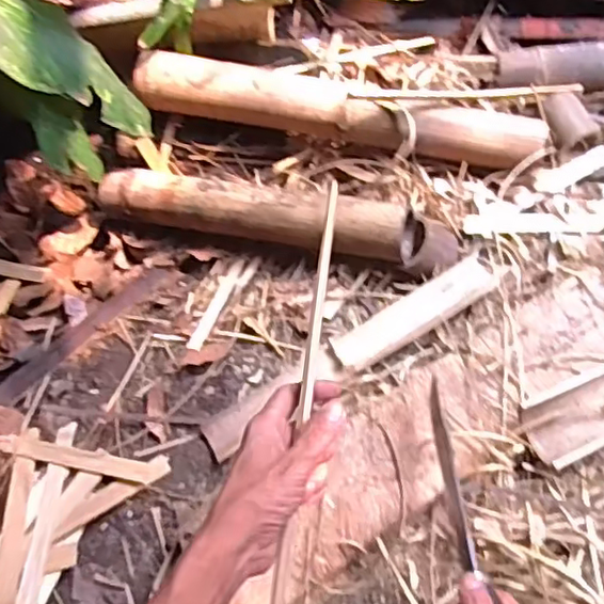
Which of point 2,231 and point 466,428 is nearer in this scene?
point 466,428

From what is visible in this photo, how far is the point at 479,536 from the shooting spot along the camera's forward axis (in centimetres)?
67.0

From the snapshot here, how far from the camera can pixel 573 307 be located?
747mm

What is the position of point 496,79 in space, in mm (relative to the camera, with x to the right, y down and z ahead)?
(304, -347, 998)

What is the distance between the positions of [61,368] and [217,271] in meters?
0.23

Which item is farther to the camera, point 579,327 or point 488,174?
point 488,174

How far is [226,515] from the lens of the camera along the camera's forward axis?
443 millimetres

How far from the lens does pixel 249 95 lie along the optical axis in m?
0.91

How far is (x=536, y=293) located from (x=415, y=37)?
49.9cm

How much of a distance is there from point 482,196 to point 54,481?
637 millimetres

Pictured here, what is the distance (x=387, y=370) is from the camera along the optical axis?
79.8 centimetres

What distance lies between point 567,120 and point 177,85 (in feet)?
1.76

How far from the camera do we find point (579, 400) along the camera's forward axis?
2.296 ft

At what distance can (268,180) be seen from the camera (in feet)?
3.21

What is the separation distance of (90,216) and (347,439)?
52.7 cm

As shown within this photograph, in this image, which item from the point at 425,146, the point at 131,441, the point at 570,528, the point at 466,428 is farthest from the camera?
the point at 425,146

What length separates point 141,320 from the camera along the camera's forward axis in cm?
91.2

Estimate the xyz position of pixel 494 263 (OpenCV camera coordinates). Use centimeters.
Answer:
(25.3, -5.2, 85.4)

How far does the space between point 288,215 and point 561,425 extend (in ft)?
1.32

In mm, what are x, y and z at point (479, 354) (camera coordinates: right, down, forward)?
(198, 57, 731)

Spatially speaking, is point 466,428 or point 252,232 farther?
point 252,232

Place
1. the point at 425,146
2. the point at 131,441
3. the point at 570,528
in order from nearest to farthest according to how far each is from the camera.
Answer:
the point at 570,528 → the point at 131,441 → the point at 425,146

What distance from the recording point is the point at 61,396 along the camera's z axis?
0.87 metres
